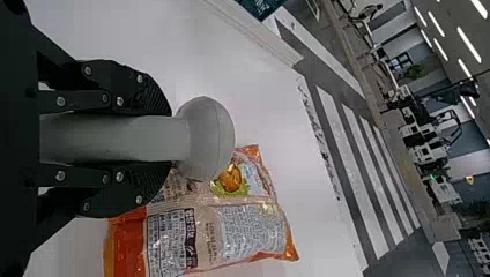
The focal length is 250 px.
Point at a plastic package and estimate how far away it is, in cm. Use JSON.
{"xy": [212, 225], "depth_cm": 23.2}
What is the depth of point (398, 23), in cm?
1144.1
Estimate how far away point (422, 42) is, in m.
11.842
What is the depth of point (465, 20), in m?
6.355
